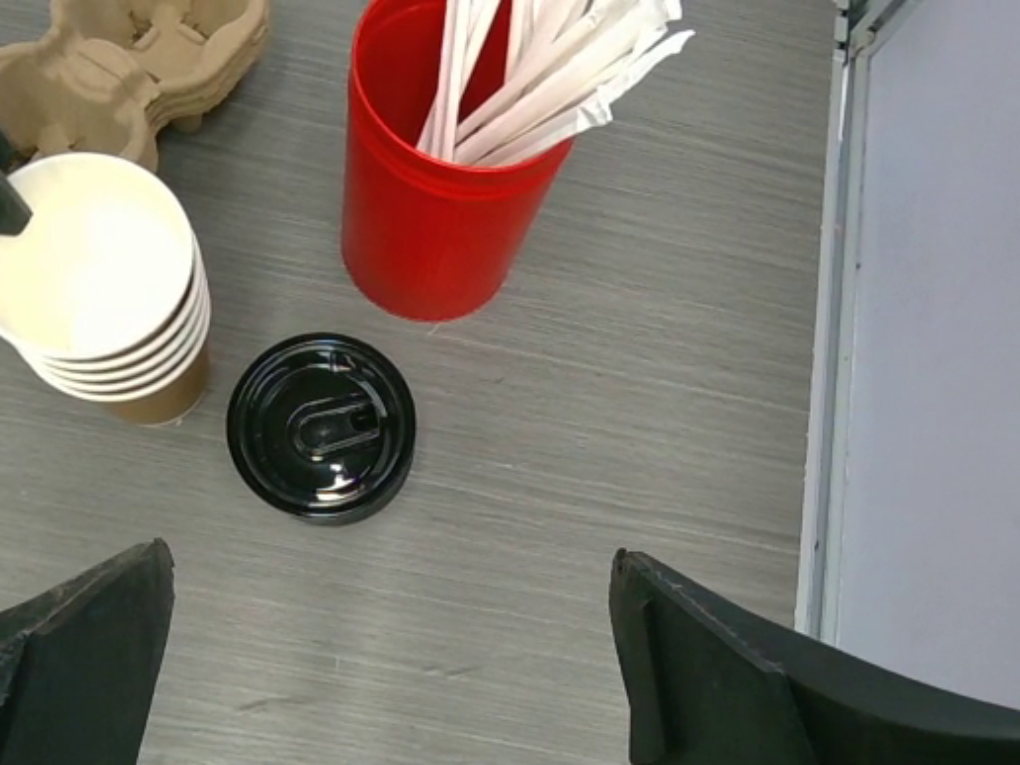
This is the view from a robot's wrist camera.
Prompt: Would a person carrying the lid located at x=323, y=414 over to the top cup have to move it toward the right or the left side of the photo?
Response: left

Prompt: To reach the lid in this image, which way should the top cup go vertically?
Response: down

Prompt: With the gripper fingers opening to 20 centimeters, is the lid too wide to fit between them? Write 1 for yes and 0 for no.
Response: 0

